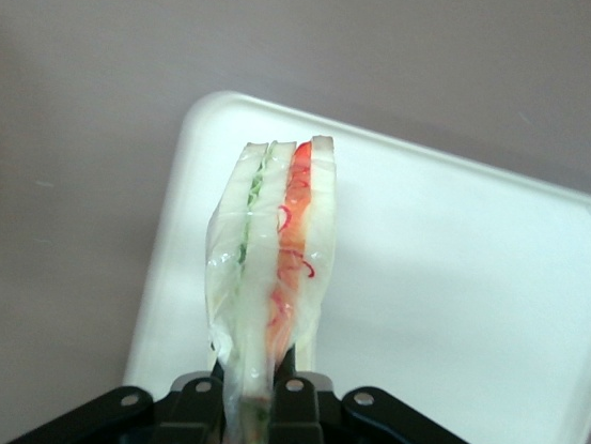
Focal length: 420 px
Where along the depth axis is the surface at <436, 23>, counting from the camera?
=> 30.5 cm
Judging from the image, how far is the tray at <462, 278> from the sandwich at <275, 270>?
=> 23.6 cm
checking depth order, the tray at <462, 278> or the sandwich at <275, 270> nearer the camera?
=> the sandwich
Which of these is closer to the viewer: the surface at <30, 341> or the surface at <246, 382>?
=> the surface at <246, 382>
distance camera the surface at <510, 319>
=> 33.8 cm
